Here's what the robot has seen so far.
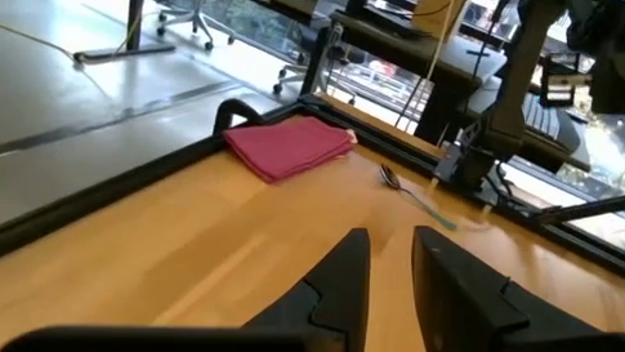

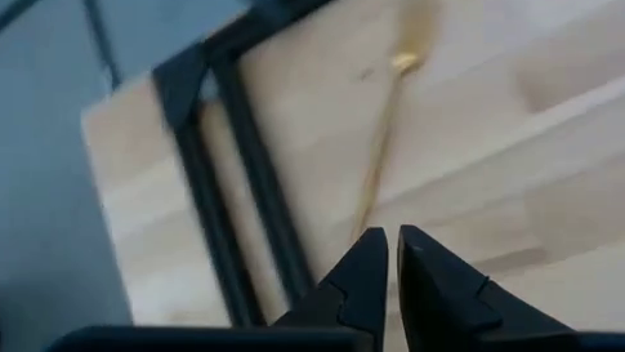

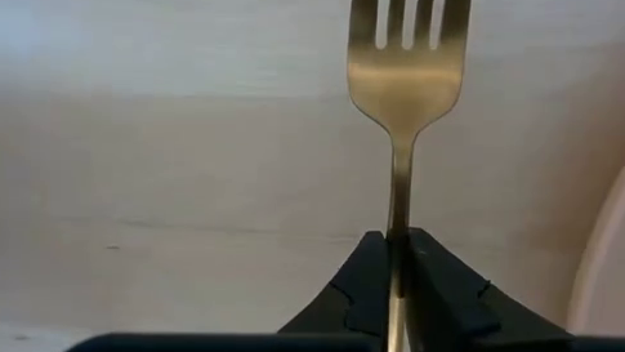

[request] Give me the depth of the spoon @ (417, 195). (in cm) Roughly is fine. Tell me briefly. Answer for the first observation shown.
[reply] The distance between the lens and the spoon @ (417, 195) is 73 centimeters.
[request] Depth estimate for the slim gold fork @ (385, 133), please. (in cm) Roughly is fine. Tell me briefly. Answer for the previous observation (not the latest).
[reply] From where the picture was taken, the slim gold fork @ (385, 133) is about 30 centimeters away.
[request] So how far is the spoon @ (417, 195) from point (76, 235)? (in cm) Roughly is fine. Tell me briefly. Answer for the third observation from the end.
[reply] Taking depth into account, the spoon @ (417, 195) and point (76, 235) are 51 centimeters apart.
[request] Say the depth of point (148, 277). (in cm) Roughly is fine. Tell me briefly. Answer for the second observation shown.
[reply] In camera coordinates, point (148, 277) has a depth of 34 centimeters.
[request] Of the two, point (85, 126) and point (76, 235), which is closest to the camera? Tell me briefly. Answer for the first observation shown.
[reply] Weighing point (85, 126) against point (76, 235) for camera distance, the nearer is point (76, 235).
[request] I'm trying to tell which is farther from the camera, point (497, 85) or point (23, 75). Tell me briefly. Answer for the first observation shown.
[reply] Of point (497, 85) and point (23, 75), the one with the larger depth is point (23, 75).
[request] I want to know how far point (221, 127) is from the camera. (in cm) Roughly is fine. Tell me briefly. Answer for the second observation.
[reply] Point (221, 127) lies at roughly 34 centimeters from the camera.
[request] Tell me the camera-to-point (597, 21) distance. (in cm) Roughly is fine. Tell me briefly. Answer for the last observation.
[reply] From the lens, point (597, 21) is about 11 centimeters away.
